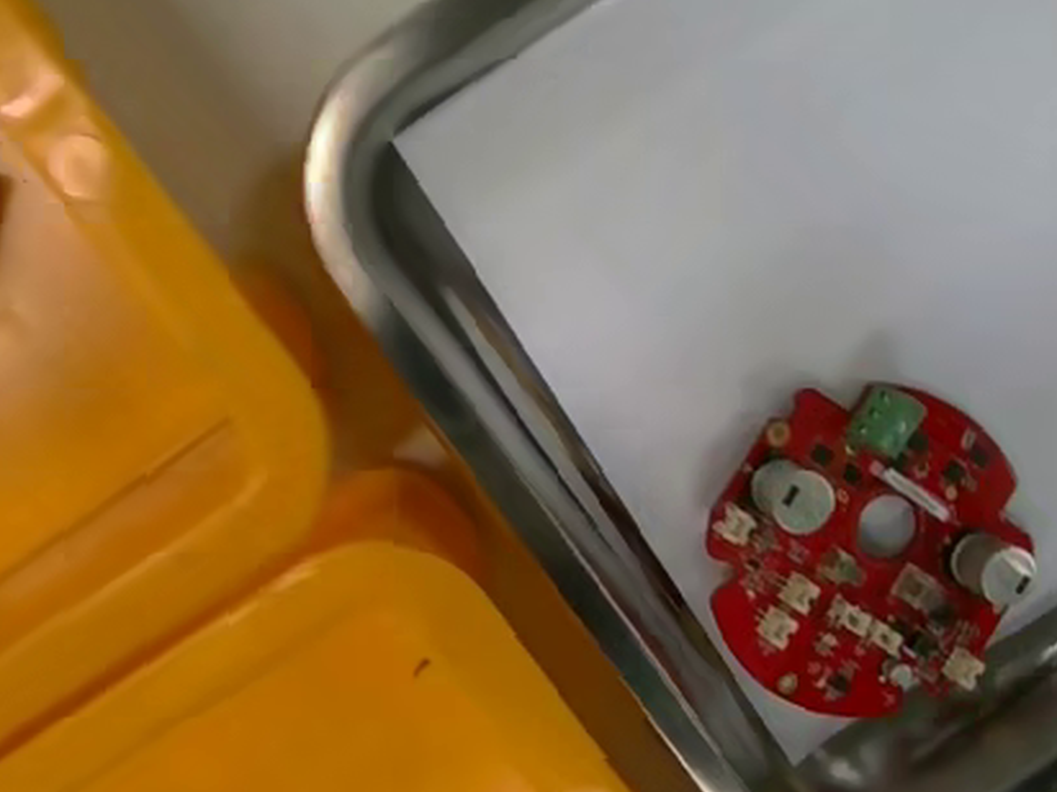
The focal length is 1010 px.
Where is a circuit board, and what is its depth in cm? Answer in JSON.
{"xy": [862, 561], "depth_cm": 27.1}
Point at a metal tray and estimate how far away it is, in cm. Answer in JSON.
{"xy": [1055, 700], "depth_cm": 27.7}
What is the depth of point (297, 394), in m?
0.191
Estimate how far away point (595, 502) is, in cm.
26.5
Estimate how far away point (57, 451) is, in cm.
25.7
